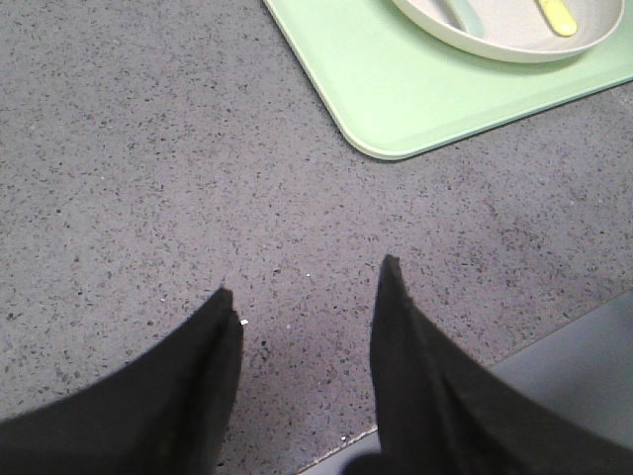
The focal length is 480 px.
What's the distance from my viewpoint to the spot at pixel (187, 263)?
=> 275 millimeters
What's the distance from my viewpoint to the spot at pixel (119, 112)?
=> 317 millimeters
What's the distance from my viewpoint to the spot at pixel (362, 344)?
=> 268 millimeters
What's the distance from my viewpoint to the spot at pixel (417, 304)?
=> 285 millimeters
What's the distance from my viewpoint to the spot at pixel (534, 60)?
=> 372 millimeters
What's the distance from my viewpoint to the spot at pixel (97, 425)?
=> 66 millimeters
